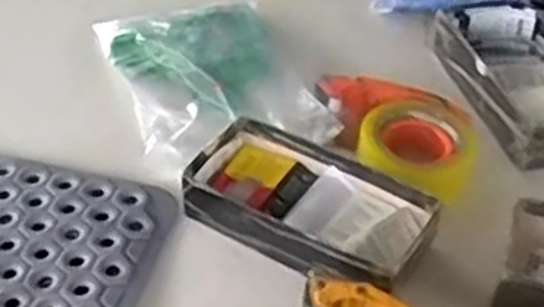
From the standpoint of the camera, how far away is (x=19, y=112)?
41.73 inches

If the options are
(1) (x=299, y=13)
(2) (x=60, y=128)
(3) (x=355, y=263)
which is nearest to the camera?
(3) (x=355, y=263)

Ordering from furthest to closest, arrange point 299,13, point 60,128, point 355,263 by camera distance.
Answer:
1. point 299,13
2. point 60,128
3. point 355,263

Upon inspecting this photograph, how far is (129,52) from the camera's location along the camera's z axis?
1.019 metres

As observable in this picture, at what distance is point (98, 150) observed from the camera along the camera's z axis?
0.996 meters

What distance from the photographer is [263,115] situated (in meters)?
0.932

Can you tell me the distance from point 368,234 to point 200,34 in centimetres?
35.5

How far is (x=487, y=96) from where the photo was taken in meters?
0.968

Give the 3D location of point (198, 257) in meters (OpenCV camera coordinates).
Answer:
(-0.067, 0.095, 0.799)

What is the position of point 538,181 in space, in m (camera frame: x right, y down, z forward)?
(0.273, 0.029, 0.928)

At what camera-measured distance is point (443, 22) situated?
3.419 feet

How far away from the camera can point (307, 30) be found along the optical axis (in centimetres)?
110.9

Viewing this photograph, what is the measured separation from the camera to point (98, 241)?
0.794m

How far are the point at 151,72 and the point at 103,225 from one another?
0.244 m

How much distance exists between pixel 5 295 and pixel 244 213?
0.716 feet

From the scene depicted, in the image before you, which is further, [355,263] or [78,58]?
[78,58]

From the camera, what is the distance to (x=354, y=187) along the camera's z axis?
0.848 metres

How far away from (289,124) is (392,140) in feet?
0.342

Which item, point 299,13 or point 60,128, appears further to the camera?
point 299,13

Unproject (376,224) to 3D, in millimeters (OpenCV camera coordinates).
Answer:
(94, 64, 810)

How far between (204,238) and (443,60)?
15.42 inches

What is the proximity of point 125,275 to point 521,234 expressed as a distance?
35.9cm
